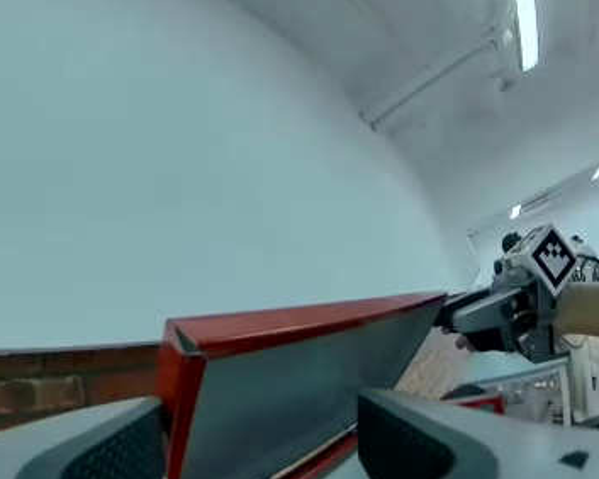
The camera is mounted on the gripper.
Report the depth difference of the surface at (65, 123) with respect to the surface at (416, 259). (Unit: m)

-1.06 meters

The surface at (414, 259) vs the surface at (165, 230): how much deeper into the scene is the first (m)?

0.97 meters

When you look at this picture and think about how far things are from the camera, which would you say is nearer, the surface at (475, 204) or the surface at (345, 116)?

the surface at (345, 116)

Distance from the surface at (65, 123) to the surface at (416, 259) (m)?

1.46 meters

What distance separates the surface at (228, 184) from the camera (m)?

0.49 meters

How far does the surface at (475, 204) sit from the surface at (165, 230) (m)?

3.71 meters

